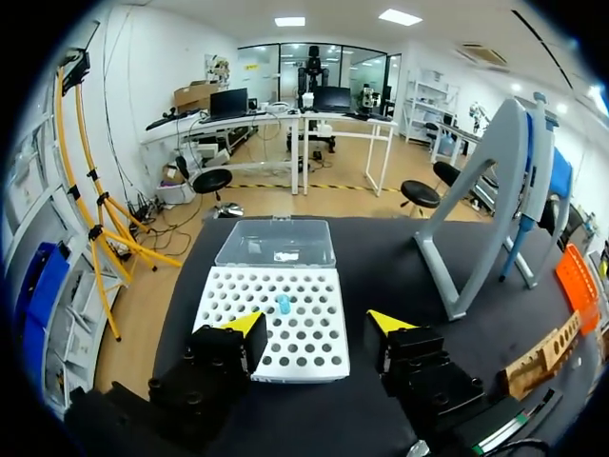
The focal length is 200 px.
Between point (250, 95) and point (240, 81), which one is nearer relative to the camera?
point (240, 81)

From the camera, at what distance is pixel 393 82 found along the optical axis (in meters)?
3.933

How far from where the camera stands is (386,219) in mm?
366

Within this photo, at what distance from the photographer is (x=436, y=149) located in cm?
269.8

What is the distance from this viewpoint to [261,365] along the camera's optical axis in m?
0.125

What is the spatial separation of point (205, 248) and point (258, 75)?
5736 millimetres

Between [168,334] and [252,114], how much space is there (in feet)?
5.381

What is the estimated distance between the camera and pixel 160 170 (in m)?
1.784

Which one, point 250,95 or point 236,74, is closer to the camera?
point 236,74

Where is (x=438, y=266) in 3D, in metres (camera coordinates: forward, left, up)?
(0.268, -0.190, -0.042)

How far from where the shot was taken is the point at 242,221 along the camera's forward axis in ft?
0.927

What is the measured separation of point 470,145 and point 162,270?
6.265 meters

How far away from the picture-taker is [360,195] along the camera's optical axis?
74.15 inches

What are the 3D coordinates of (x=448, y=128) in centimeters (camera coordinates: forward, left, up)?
(219.0, -200.0, 165.1)

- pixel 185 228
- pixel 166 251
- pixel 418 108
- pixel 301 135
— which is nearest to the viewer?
pixel 166 251

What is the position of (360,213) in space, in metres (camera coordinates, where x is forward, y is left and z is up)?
(1.670, -0.385, 0.209)

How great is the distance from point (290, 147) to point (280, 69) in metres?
3.258

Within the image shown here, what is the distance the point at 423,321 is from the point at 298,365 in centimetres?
17.8

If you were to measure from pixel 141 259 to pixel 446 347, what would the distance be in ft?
6.097

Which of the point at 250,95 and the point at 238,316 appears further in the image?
the point at 250,95

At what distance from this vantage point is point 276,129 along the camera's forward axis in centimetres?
353.6

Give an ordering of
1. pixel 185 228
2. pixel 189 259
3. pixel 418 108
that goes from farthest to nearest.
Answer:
pixel 418 108, pixel 185 228, pixel 189 259

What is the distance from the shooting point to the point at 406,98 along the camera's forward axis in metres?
3.307
